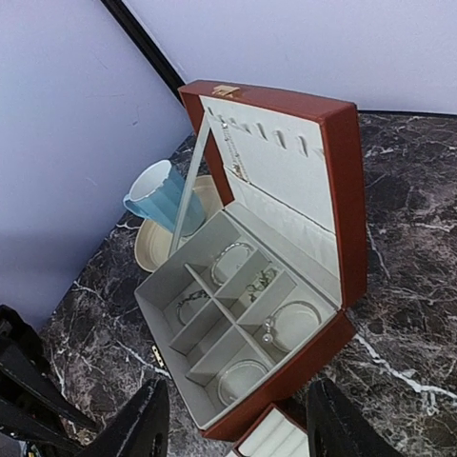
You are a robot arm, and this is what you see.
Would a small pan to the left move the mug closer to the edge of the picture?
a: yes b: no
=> b
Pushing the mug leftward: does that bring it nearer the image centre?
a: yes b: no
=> b
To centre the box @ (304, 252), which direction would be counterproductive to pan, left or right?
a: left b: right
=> a
